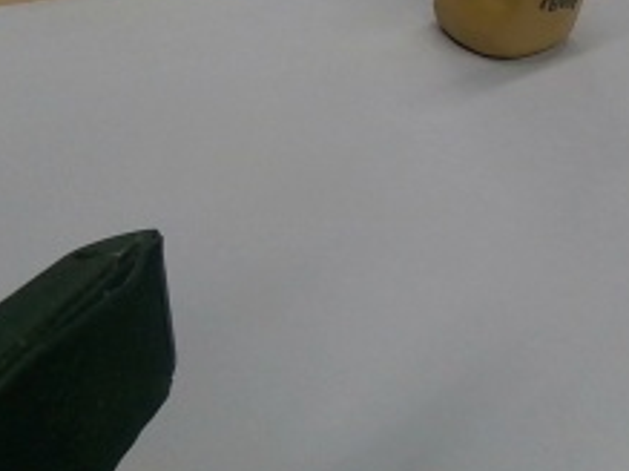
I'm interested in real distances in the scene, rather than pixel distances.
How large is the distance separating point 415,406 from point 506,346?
0.124 ft

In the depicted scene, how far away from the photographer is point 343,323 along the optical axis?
0.652 ft

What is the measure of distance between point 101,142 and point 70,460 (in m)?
0.214

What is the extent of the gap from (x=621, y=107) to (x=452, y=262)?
0.499 feet

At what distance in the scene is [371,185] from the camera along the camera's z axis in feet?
0.814

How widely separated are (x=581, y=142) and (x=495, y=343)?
0.426 feet

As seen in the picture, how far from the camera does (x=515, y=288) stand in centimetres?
20.9

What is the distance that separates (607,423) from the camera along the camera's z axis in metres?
0.171

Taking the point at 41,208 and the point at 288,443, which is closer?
the point at 288,443

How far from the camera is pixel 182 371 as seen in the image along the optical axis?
0.613ft

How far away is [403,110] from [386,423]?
16.1cm

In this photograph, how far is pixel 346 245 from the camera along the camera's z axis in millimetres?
224

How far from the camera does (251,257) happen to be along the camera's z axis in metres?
0.219

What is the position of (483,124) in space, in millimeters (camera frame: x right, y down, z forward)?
(79, -52, 282)

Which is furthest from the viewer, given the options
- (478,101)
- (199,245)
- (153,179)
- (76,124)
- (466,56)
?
(466,56)

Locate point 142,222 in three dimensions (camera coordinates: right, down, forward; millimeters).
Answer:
(-60, -5, 232)

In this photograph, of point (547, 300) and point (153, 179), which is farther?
point (153, 179)

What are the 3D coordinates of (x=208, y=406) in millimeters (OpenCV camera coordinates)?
(-28, 47, 179)

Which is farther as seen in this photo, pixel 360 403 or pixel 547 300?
pixel 547 300

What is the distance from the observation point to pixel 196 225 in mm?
231

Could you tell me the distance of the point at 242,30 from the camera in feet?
1.120

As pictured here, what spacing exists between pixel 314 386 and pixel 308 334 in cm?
1.9

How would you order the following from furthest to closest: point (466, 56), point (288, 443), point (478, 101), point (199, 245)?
point (466, 56) → point (478, 101) → point (199, 245) → point (288, 443)
